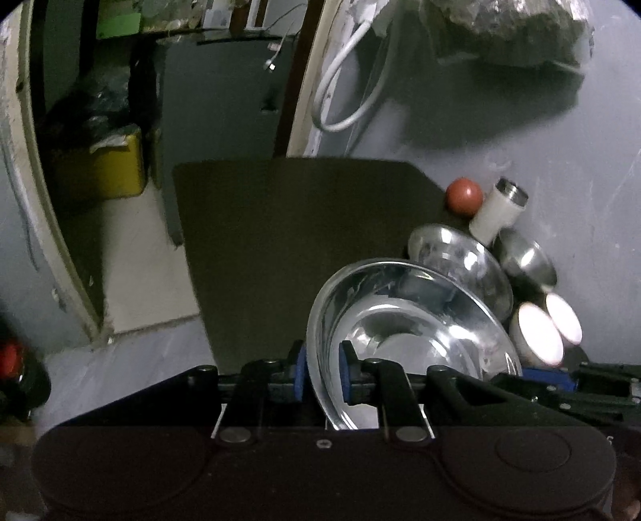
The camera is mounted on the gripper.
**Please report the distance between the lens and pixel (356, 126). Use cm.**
73.5 cm

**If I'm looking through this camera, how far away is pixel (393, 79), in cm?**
57.8 cm

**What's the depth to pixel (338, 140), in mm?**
764 mm

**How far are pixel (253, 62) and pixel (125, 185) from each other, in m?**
0.991 m

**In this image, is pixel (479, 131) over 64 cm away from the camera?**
no

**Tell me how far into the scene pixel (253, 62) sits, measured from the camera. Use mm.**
757 mm

